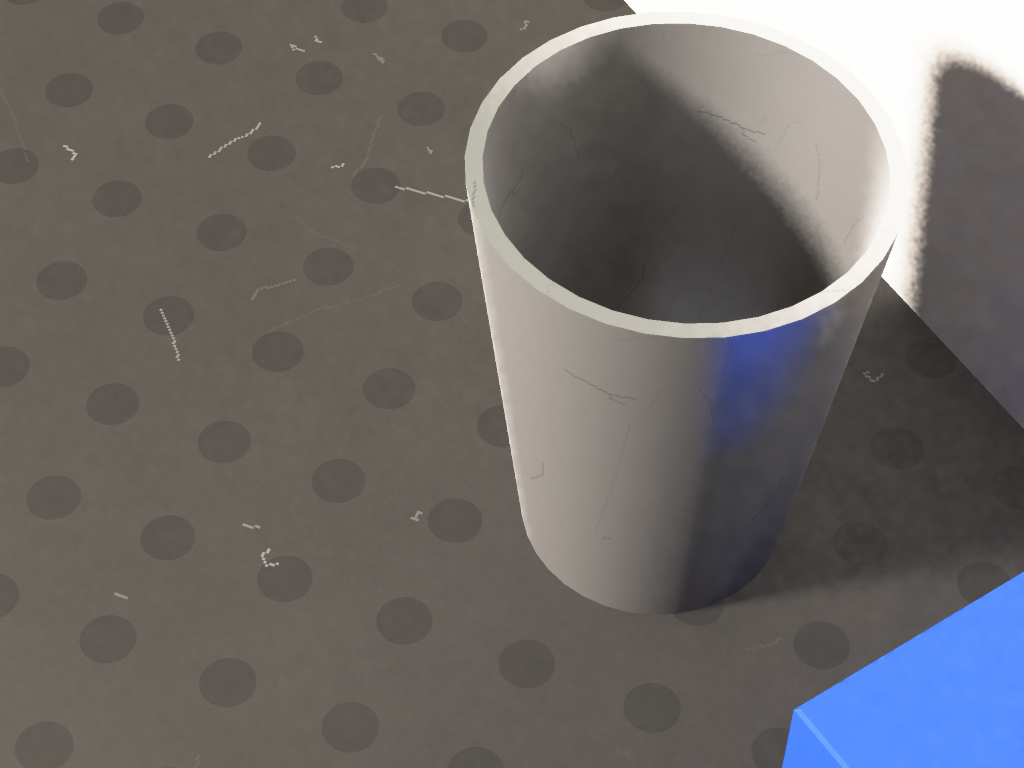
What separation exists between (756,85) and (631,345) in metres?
0.069

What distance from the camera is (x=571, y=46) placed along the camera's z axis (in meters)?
0.434

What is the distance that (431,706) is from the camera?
0.465 metres

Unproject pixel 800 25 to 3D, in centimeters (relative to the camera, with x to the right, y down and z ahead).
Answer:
(6.0, -7.4, 51.6)

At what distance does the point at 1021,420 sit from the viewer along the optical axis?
1.659 ft

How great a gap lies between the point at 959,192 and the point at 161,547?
0.560ft

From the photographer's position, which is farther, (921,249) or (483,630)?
(921,249)

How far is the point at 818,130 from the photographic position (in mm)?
439

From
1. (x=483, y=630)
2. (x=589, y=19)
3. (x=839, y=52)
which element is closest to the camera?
(x=483, y=630)

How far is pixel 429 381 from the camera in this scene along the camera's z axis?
1.679 feet

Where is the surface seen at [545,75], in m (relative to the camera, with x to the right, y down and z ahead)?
(0.006, -0.054, 0.433)

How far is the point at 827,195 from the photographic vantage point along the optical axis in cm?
44.4

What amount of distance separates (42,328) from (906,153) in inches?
7.13

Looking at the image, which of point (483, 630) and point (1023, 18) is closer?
point (1023, 18)

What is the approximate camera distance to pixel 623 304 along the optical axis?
0.484 metres

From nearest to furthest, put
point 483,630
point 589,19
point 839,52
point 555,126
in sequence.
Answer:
point 555,126 < point 483,630 < point 839,52 < point 589,19

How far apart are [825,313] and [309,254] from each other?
0.535 ft

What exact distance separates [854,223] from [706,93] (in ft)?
0.120

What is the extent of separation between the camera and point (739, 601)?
480 mm

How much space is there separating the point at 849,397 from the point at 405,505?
0.094m

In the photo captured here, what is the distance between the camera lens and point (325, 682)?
0.467 m

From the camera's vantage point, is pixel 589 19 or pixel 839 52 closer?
pixel 839 52

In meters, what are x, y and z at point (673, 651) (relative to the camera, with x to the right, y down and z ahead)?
(0.031, 0.051, 0.473)
